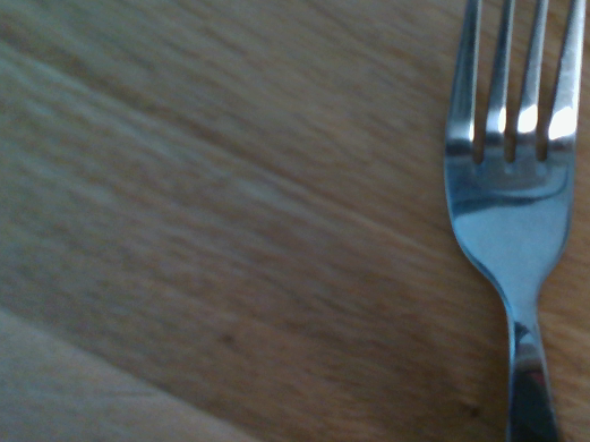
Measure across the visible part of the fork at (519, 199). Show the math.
Real span ≈ 2.5 cm
Endpoints: (446, 195), (572, 203)
Apparent span = sqrt((572 - 446)^2 + (203 - 195)^2) = 126 px
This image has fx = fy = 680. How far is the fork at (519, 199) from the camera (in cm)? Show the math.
Distance = focal length * real span / apparent span = 680 * 2.5 / 126 = 13.5 cm
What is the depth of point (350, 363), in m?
0.142
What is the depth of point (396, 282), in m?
0.142
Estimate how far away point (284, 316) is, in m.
0.141
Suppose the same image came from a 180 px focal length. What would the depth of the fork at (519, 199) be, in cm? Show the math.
Distance = focal length * real span / apparent span = 180 * 2.5 / 126 = 3.6 cm
